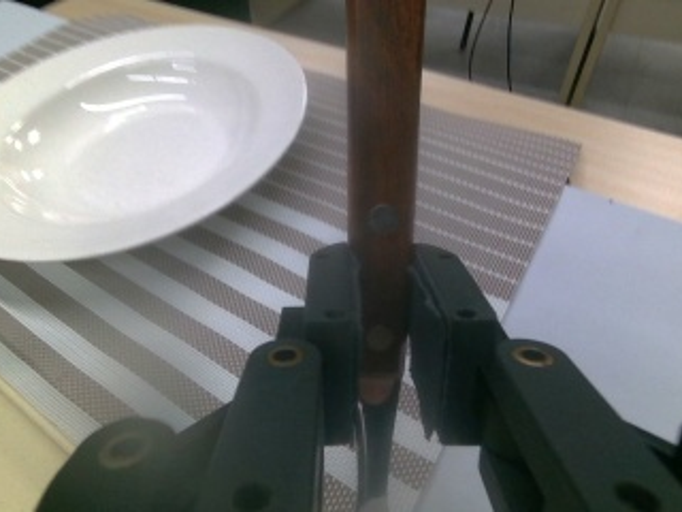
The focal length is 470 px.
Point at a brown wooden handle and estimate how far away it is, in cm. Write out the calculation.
Pixel: (384, 197)
Opposite edges: (350, 200), (414, 200)
Size in the image = 414 - 350 = 64 px
Physical size: about 1.1 cm
Depth = focal length * physical size / size in the image = 470 * 1.1 / 64 = 8.1 cm
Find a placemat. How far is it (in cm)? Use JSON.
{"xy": [118, 336], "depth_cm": 21.0}
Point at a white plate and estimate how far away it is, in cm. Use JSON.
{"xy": [124, 137], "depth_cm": 29.7}
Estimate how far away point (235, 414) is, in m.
0.056
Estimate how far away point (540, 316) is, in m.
0.200
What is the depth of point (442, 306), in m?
0.072
